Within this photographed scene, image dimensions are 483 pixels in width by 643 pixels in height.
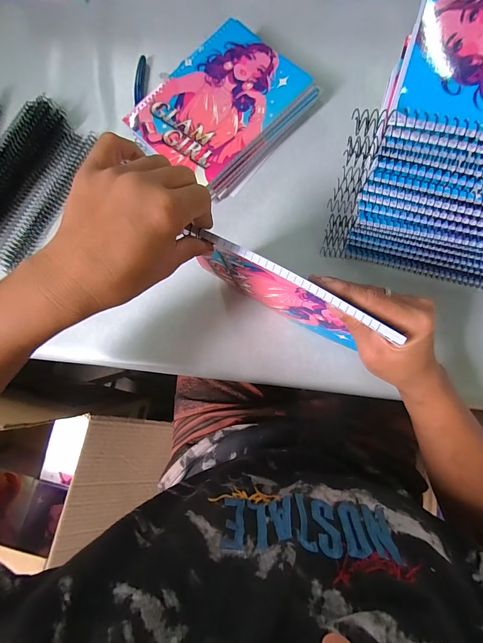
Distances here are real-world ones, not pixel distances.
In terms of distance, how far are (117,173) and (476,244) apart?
1.036ft

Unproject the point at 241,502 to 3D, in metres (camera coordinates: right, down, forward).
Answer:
(0.000, 0.147, 0.249)

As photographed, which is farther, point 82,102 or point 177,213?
point 82,102

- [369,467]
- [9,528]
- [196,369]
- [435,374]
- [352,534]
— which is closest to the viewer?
[352,534]

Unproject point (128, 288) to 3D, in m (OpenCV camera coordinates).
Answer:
(-0.071, -0.021, 0.192)

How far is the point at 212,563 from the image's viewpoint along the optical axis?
0.196m

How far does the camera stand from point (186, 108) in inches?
15.10

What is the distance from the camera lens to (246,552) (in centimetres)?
20.4

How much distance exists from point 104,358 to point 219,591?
11.27 inches

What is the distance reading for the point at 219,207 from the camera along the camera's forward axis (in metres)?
0.400

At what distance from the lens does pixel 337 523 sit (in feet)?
0.769

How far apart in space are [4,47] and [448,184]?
2.128 ft

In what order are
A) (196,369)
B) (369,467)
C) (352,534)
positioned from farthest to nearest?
(369,467) → (196,369) → (352,534)

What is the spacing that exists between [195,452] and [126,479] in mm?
174

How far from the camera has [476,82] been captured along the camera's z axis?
0.665 feet

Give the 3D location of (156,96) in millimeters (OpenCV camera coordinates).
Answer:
(-108, -287, 390)

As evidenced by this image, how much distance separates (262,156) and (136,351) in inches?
11.97

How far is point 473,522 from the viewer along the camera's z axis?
0.263 metres

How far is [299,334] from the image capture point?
369 mm

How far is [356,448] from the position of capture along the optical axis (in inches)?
16.35

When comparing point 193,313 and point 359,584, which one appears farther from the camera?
point 193,313

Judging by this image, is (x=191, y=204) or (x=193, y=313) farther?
(x=193, y=313)

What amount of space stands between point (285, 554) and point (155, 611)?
3.17 inches
